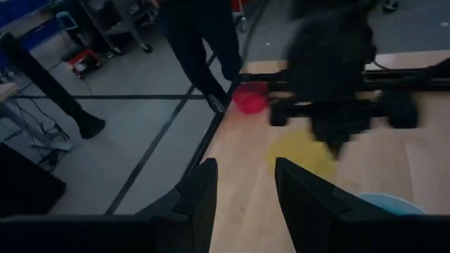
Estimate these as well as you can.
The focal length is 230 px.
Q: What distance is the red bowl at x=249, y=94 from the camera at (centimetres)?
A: Approximately 75.3 centimetres.
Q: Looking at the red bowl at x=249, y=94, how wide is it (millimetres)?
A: Approximately 112 millimetres.
